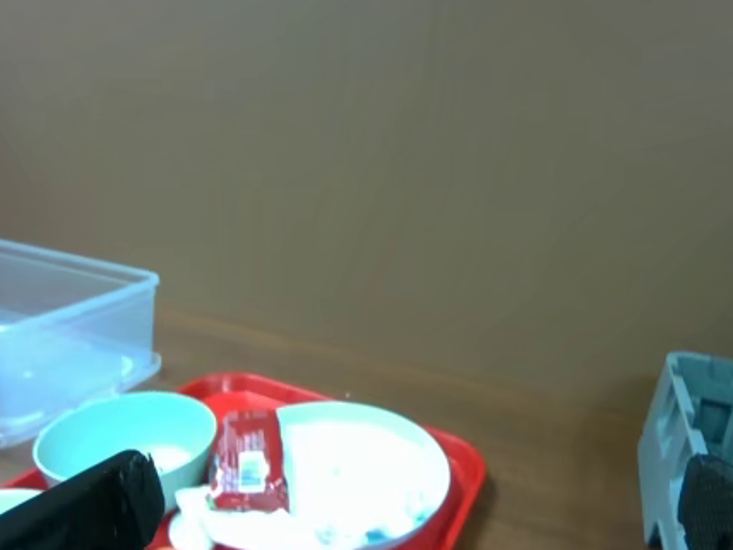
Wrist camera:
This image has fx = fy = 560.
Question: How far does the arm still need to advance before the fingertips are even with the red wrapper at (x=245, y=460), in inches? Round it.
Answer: 9

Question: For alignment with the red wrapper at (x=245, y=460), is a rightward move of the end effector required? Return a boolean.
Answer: false

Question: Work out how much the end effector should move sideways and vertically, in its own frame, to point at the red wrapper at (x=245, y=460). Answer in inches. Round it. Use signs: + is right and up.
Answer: -5, -8

